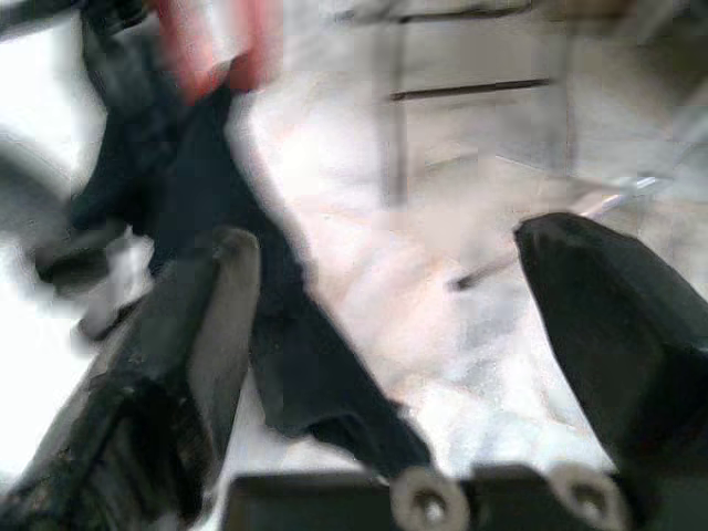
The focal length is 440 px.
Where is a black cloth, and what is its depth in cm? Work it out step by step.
Location: (625, 320)
Edge pixels: (591, 221), (678, 457)
Size in pixels = √((678 − 591)² + (457 − 221)²) = 252 px
True size ≈ 4.1 cm
Distance from the camera = focal length × true size / size in pixels = 440 × 4.1 / 252 = 7.2 cm
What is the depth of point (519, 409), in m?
0.857
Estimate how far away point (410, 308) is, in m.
0.915
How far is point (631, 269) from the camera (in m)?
0.069
